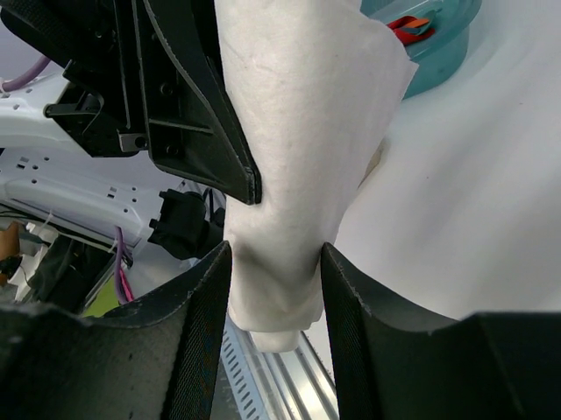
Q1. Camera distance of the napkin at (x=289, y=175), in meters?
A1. About 0.120 m.

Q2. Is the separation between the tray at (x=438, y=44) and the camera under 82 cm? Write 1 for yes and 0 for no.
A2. 1

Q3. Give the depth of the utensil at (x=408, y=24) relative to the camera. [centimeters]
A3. About 52.0 cm.

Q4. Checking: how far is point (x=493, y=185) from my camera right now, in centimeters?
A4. About 34.7 cm.

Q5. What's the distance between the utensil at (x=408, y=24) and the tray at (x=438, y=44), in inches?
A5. About 6.3 in.

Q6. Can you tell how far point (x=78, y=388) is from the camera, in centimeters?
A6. About 4.2 cm.

